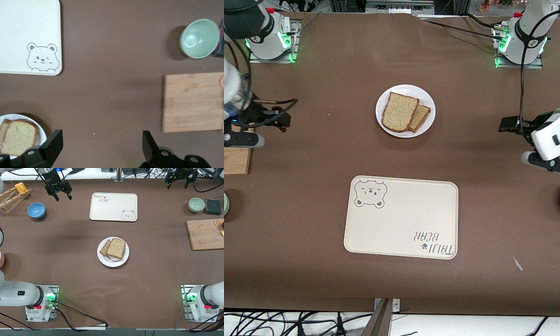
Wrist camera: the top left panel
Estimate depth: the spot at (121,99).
Around 52.8cm
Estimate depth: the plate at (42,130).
Around 51.6cm
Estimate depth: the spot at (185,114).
Around 53.0cm
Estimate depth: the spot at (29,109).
Around 53.2cm
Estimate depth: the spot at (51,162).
Around 12.1cm
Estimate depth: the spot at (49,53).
Around 48.1cm
